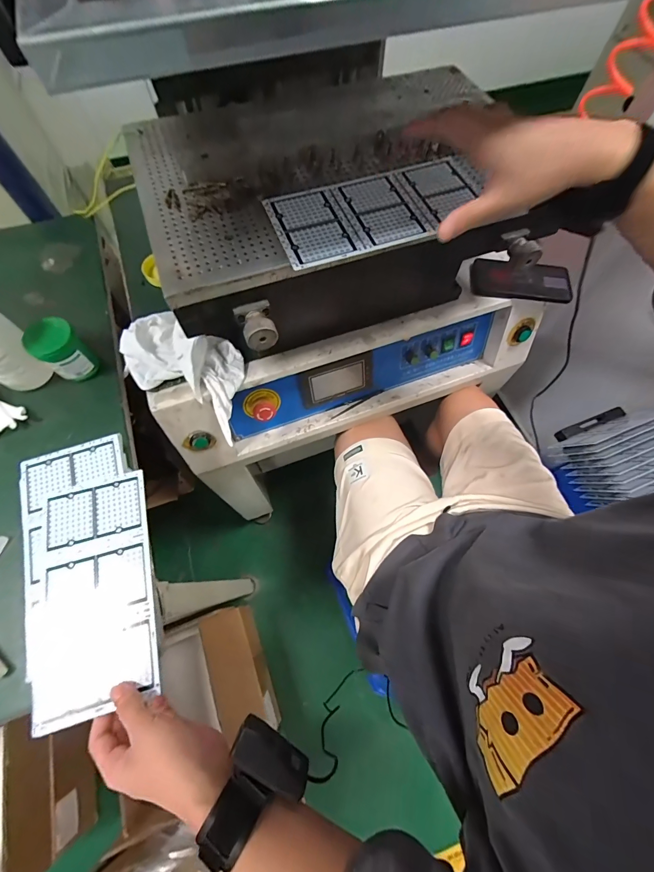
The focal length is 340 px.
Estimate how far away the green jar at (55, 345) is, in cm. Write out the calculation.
Edge pixels: (36, 321), (81, 381)
Physical size ≈ 10.9 cm
Size in the image = √((81 - 36)² + (381 - 321)²) = 75 px
Distance = focal length · physical size / size in the image = 340 · 10.9 / 75 = 49.4 cm
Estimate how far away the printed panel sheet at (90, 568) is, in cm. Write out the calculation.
Edge pixels: (80, 444), (93, 719)
Physical size ≈ 31.4 cm
Size in the image = √((93 - 80)² + (719 - 444)²) = 275 px
Distance = focal length · physical size / size in the image = 340 · 31.4 / 275 = 38.8 cm
